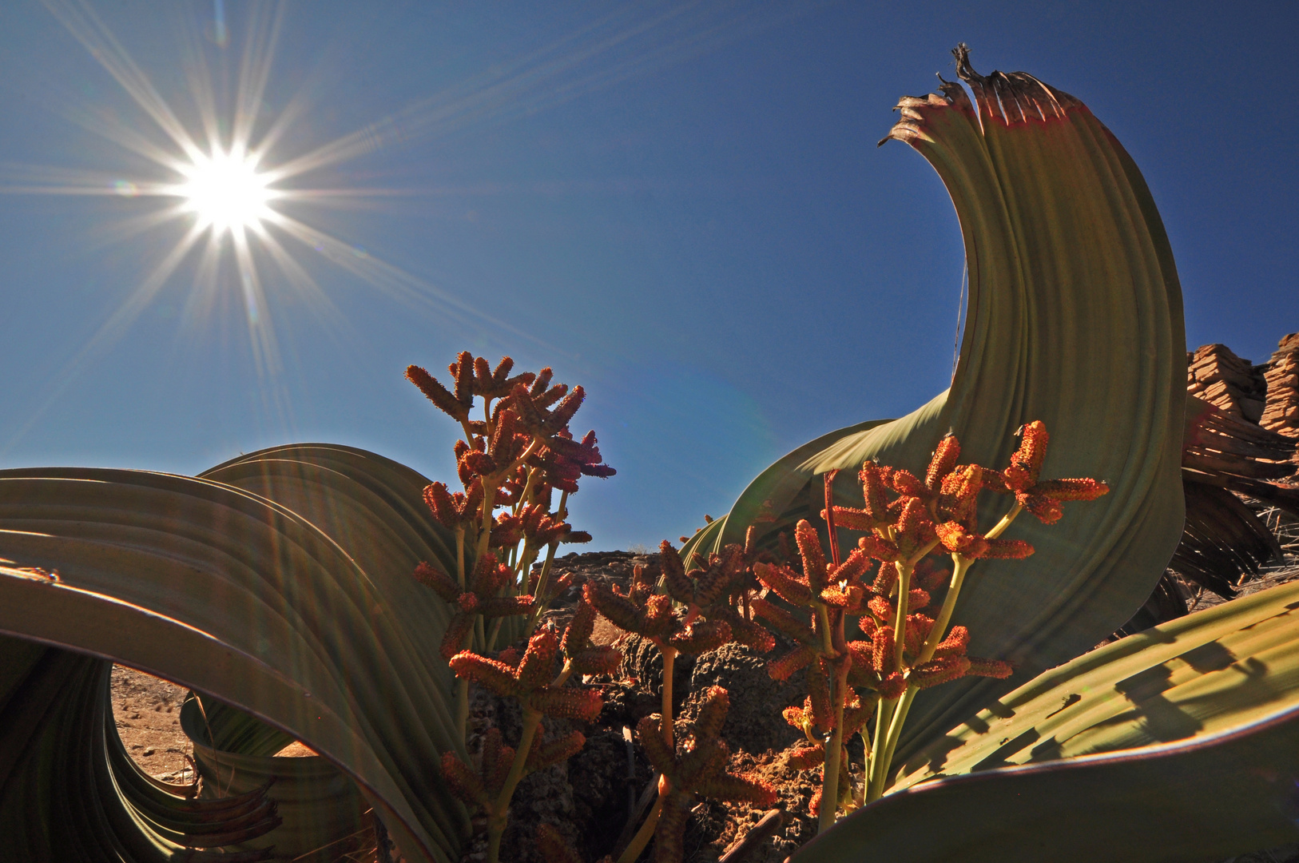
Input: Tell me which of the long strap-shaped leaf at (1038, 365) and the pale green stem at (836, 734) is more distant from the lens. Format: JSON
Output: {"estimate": "long strap-shaped leaf"}
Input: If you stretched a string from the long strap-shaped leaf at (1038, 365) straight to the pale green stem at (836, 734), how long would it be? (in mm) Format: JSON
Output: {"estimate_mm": 503}
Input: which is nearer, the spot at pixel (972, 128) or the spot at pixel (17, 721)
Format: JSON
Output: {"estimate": "spot at pixel (17, 721)"}
